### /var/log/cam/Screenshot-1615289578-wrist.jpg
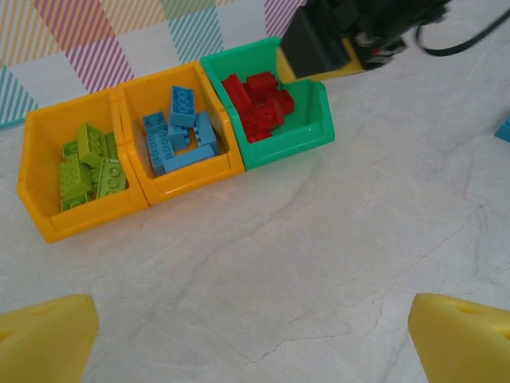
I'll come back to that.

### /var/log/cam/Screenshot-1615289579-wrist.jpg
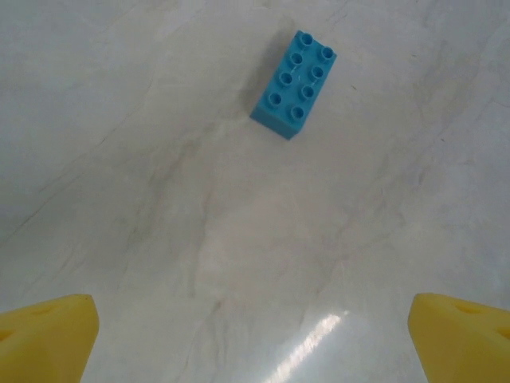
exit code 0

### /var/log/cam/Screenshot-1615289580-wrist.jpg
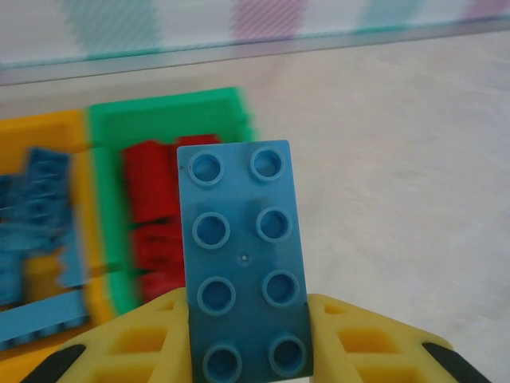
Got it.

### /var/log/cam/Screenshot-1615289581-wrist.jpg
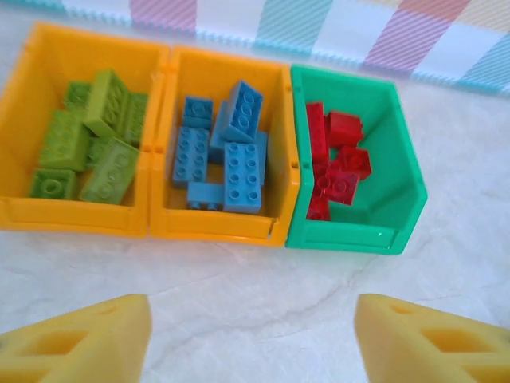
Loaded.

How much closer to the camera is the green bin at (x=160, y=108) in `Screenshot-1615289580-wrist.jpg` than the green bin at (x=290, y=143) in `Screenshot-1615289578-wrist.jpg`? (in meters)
0.140 meters

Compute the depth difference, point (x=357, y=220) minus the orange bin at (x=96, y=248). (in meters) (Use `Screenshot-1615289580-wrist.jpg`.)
about 0.118 meters

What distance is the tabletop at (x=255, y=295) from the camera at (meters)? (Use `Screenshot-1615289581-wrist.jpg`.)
about 0.290 meters

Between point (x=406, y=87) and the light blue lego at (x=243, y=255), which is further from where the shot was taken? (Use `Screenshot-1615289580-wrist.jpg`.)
point (x=406, y=87)

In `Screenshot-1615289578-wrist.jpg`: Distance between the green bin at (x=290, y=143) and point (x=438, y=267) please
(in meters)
about 0.208 meters

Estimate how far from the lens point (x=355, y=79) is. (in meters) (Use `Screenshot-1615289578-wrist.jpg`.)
about 0.500 meters

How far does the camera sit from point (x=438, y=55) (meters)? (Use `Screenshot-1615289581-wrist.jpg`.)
about 0.480 meters

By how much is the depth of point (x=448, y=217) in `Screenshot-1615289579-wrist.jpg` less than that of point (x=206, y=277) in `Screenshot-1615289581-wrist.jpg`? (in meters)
0.051 meters

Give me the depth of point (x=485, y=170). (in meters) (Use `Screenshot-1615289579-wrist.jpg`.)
about 0.253 meters

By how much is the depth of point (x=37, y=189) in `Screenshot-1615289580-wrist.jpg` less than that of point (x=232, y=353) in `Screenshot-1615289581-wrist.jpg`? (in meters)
0.036 meters

